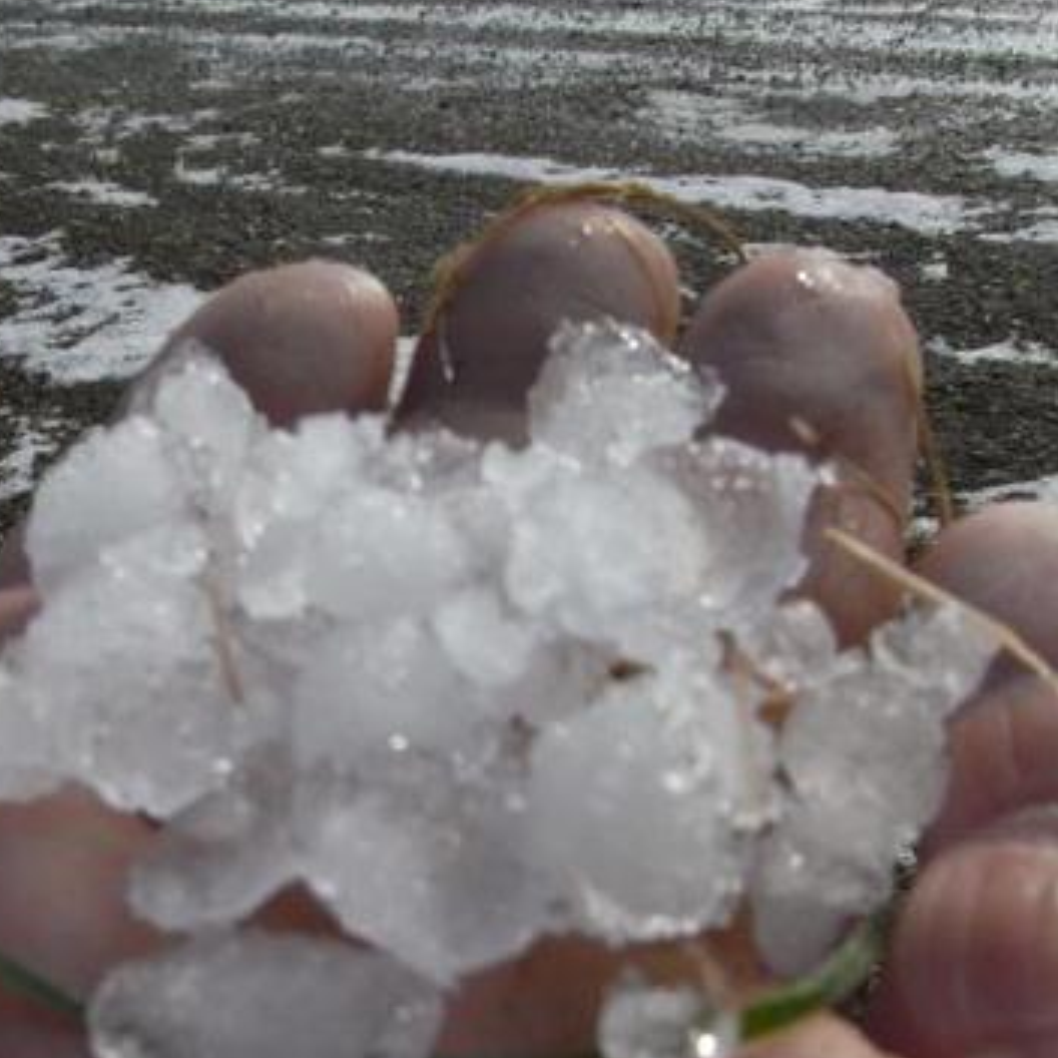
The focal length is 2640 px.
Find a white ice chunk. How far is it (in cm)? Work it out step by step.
Position in the image: (262, 1038)
Opposite edges: (91, 1038), (434, 1035)
Apparent size = sqrt((434 - 91)^2 + (1038 - 1035)^2) = 343 px
Actual size ≈ 1.9 cm
Distance = focal length * actual size / apparent size = 2640 * 1.9 / 343 = 14.6 cm
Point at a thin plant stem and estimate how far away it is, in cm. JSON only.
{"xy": [64, 1005], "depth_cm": 15.2}
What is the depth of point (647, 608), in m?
0.162
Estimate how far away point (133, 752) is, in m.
0.160
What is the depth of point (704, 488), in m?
0.171
